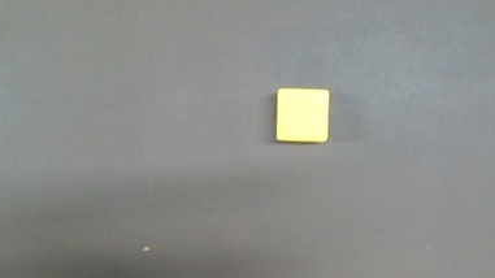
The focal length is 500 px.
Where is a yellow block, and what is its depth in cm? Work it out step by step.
Pixel: (300, 107)
Opposite edges: (303, 88), (303, 142)
Span in pixels = 142 - 88 = 54 px
True span: about 5.1 cm
Distance from the camera = focal length * true span / span in pixels = 500 * 5.1 / 54 = 47.2 cm
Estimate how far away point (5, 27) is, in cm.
51.7
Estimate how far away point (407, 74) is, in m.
0.52
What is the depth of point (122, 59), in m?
0.52
